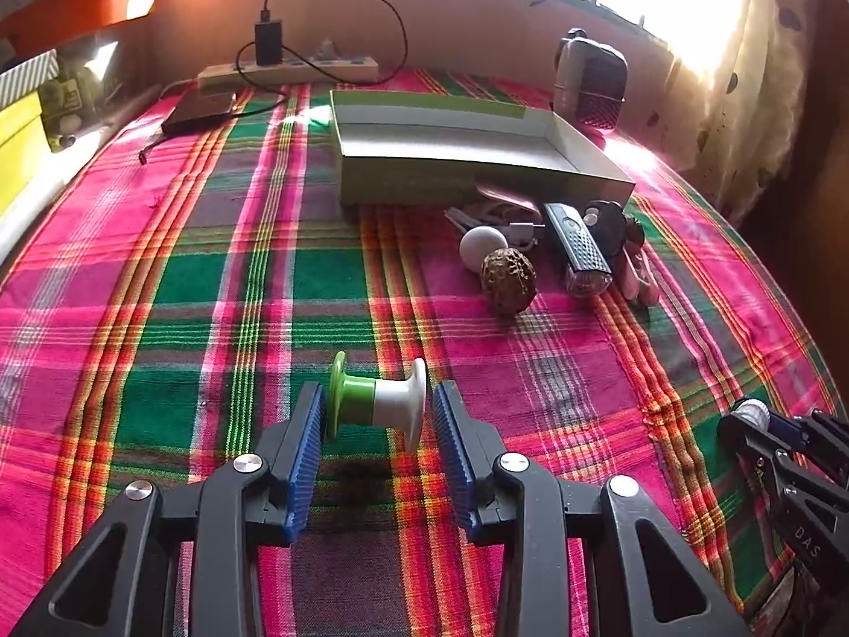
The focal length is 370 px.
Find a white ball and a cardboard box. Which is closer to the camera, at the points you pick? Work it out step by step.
White ball: at (480, 242), depth ≈ 18.8 cm
Cardboard box: at (454, 136), depth ≈ 32.8 cm
Compare the depths: 18.8 < 32.8
Answer: white ball
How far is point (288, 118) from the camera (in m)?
0.335
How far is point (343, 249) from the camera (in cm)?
20.5
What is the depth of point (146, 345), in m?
0.150
